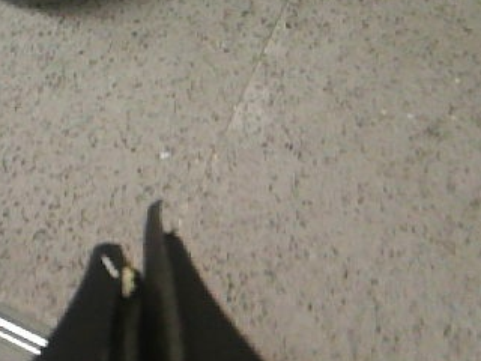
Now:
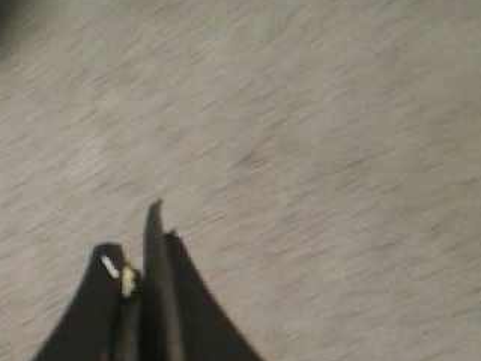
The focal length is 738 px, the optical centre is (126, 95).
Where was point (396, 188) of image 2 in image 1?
out of view
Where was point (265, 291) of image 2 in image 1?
[438, 280]
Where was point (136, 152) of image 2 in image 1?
[305, 108]
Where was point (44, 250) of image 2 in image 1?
[205, 206]
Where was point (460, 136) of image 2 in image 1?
out of view
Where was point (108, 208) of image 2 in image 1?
[273, 168]
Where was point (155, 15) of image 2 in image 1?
out of view
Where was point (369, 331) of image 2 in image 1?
out of view
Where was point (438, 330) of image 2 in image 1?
out of view
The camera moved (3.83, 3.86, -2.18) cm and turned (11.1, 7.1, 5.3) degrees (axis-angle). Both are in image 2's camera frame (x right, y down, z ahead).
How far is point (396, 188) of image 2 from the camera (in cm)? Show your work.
Match in image 1: out of view, so can't triangulate
Depth ~ 35.1 cm
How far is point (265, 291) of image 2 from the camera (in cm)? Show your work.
Match in image 1: (438, 280)
Lens distortion: small
Corrected for the turn = (438, 280) rotated by (-11.1, -7.1, -5.3) degrees = (374, 402)
Shift in y = 402 - 291 = 111 px
Pixels from centre = 402 - 95 = 307 px
Depth = (focal length * move down - pixels from centre * move ahead) / shift = (738 * 3.86 - 307 * (-2.18)) / 111 = (2848.68 - (-669.26)) / 111 = 3517.94 / 111 = 31.7 cm
